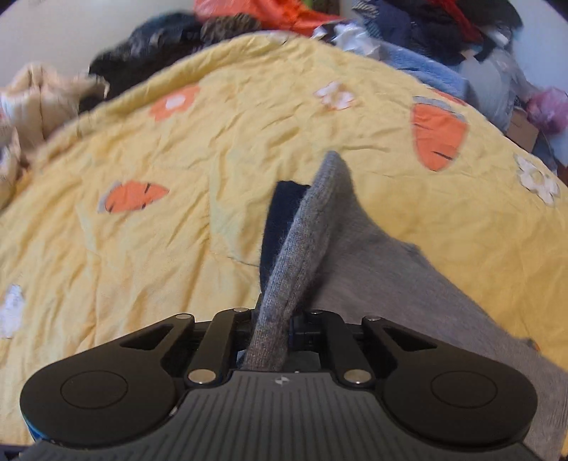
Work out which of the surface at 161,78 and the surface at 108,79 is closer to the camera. The nearer one is the surface at 161,78.
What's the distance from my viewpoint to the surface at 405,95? The camera is 35.3 cm from the surface at 405,95.
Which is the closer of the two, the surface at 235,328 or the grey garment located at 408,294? The surface at 235,328 is in front.
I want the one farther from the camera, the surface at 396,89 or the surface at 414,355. The surface at 396,89.
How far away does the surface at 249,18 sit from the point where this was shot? Approximately 49.8 cm.
